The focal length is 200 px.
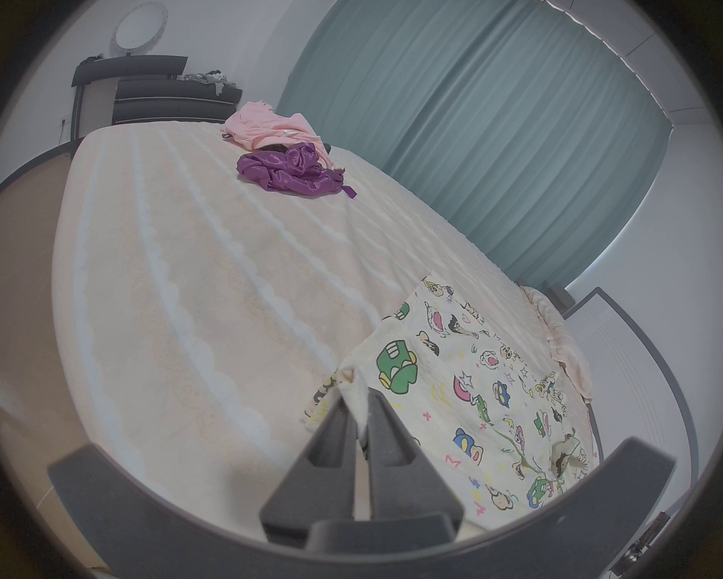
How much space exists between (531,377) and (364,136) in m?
1.855

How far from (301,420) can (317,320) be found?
8.9cm

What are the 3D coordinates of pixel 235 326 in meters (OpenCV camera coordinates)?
(-0.096, 0.028, 0.133)

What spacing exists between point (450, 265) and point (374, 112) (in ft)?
5.198

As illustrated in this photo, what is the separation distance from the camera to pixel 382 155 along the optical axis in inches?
55.34

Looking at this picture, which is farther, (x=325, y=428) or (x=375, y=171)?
(x=375, y=171)

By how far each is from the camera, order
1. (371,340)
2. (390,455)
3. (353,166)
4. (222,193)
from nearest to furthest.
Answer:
(390,455) < (371,340) < (222,193) < (353,166)

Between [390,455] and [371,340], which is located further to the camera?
[371,340]

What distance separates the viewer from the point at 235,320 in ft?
0.447

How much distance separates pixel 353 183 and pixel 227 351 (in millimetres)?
583

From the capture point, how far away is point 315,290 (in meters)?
0.204

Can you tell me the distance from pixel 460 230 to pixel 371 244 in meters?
1.361

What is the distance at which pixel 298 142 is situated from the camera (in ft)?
1.342

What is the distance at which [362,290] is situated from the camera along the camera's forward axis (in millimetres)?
240

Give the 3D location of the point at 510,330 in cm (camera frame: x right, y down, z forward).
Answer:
(40.3, 11.1, 43.7)

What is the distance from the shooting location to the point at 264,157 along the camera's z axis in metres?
0.280

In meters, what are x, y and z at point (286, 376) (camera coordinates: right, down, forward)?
(-0.054, 0.063, 0.129)

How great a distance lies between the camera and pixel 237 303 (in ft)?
0.480

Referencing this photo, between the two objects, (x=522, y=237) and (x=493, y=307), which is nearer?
(x=493, y=307)

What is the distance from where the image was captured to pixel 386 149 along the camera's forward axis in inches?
53.83

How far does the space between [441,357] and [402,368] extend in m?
0.071

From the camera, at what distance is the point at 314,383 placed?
0.136m

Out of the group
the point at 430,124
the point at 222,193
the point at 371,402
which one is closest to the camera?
the point at 371,402
